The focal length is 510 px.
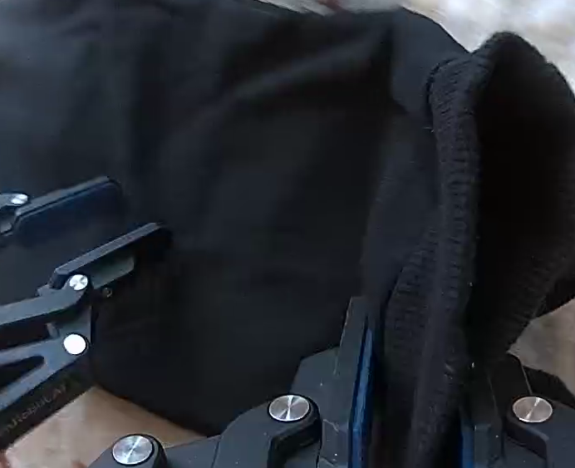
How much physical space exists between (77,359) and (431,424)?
11.1 centimetres

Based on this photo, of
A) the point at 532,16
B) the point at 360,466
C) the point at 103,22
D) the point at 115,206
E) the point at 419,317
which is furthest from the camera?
the point at 103,22

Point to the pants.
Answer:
(490, 190)

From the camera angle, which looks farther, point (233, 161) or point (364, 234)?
point (233, 161)

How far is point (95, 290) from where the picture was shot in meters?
0.180

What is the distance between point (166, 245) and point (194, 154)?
0.040 metres

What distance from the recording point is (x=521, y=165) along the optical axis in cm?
9.0

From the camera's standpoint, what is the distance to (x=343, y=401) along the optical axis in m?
0.084

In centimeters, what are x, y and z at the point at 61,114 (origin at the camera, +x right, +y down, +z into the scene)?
(-12.8, -6.1, 25.9)

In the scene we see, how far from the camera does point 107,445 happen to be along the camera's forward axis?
22.2cm

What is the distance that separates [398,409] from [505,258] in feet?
0.124

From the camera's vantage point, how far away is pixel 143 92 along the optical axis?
23.4 centimetres

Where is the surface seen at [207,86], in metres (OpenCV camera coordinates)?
(-0.037, -0.063, 0.217)

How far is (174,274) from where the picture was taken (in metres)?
0.209

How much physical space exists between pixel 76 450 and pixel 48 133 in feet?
0.544

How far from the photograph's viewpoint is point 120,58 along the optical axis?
24.5 centimetres

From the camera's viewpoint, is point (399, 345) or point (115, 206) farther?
point (115, 206)

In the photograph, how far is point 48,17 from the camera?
0.280 meters
